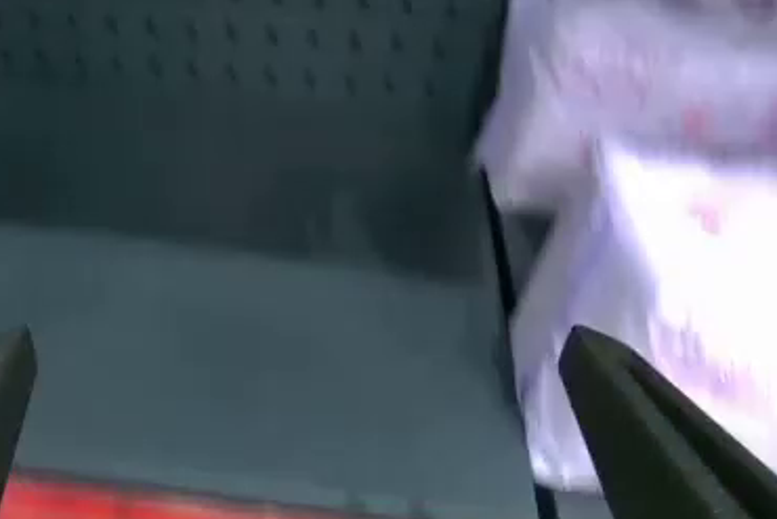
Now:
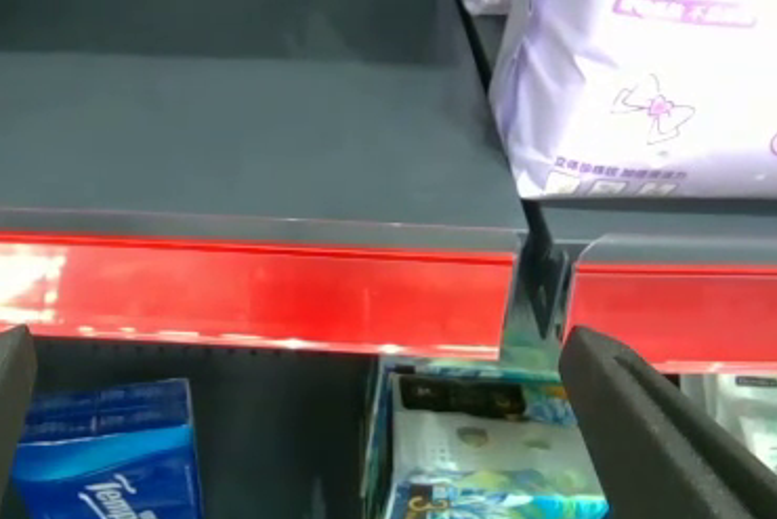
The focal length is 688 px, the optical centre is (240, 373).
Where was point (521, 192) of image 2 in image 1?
[536, 476]
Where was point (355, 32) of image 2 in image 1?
[381, 228]
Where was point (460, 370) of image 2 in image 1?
out of view
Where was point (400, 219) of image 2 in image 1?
[410, 500]
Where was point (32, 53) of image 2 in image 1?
[50, 233]
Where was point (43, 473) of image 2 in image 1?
out of view
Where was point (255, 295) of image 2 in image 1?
out of view
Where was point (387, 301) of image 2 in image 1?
out of view
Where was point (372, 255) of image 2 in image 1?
out of view
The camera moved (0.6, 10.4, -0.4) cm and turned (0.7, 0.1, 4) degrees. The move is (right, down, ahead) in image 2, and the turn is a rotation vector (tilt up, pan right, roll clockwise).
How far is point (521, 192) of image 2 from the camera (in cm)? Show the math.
Same point in image 1: (536, 476)
Lens distortion: small
Without the rotation = (536, 476) rotated by (-0.7, -0.1, -4) degrees = (542, 464)
Disparity in y = 464 - 192 = 272 px
Pixels from centre = 464 - 373 = 91 px
Depth = (focal length · move down - pixels from centre · move ahead) / disparity = (688 · 10.4 - 91 · (-0.4)) / 272 = (7155.2 - (-36.4)) / 272 = 7191.6 / 272 = 26.4 cm
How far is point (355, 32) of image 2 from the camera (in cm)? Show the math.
Same point in image 1: (381, 228)
Lens distortion: small
Without the rotation = (381, 228) rotated by (-0.7, -0.1, -4) degrees = (369, 227)
Disparity in y = 227 - 32 = 195 px
Pixels from centre = 227 - 373 = -146 px
Depth = (focal length · move down - pixels from centre · move ahead) / disparity = (688 · 10.4 - (-146) · (-0.4)) / 195 = (7155.2 - 58.4) / 195 = 7096.8 / 195 = 36.4 cm
